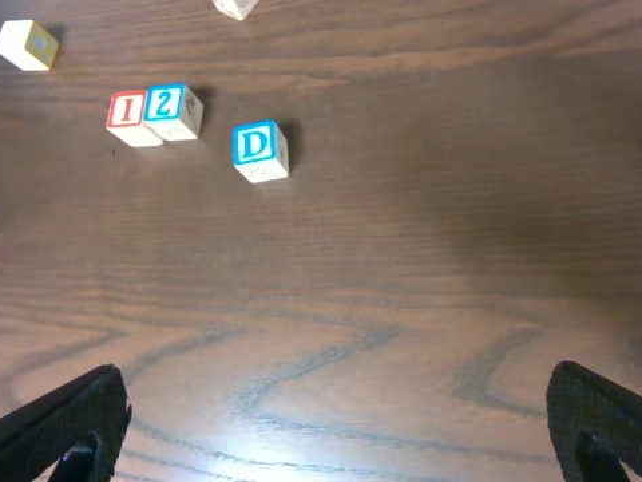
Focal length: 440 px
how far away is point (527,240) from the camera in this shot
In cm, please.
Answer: About 26.2 cm
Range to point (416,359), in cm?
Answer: About 26.0 cm
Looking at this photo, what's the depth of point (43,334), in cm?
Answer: About 32.5 cm
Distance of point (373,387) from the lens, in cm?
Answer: About 26.1 cm
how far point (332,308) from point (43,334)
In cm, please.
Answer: About 22.0 cm
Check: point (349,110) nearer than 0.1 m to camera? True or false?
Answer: False
